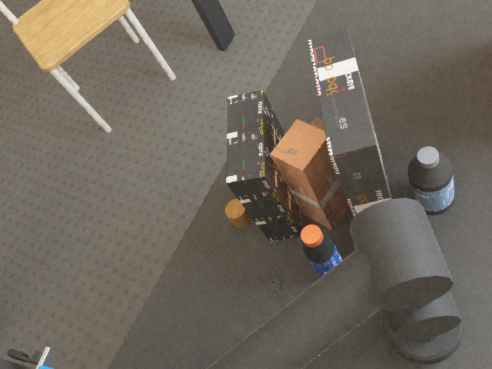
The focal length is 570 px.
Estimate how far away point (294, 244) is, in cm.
97.5
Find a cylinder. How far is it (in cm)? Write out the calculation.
Location: (237, 214)
Edges: (228, 202), (245, 225)
Span in the image = √((245 - 228)² + (225 - 202)²) = 29 px
True span ≈ 5.1 cm
Distance from the camera = focal length · true span / span in the image = 570 · 5.1 / 29 = 100.2 cm
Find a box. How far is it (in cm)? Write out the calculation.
Location: (347, 121)
Edges: (324, 129), (370, 117)
Span in the image = √((370 - 324)² + (129 - 117)²) = 48 px
True span ≈ 5.7 cm
Distance from the camera = focal length · true span / span in the image = 570 · 5.7 / 48 = 67.7 cm
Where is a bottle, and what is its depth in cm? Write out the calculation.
Location: (432, 181)
Edges: (410, 182), (453, 179)
Span in the image = √((453 - 410)² + (182 - 179)²) = 43 px
True span ≈ 6.2 cm
Distance from the camera = focal length · true span / span in the image = 570 · 6.2 / 43 = 82.2 cm
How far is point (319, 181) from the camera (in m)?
0.852
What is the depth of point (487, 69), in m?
1.016
